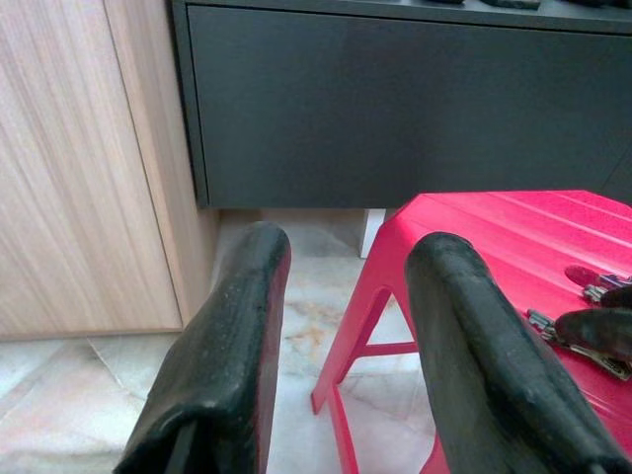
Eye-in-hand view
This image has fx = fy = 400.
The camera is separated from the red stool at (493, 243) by 13.7 inches.
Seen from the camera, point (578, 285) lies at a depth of 12.4 inches.
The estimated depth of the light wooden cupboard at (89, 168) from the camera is 18.3 inches.
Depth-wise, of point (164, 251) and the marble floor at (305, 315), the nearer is point (164, 251).
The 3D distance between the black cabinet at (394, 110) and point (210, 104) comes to 11.1 inches.
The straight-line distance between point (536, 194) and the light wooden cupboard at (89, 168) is 19.6 inches.
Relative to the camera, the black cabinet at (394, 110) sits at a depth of 24.9 inches.
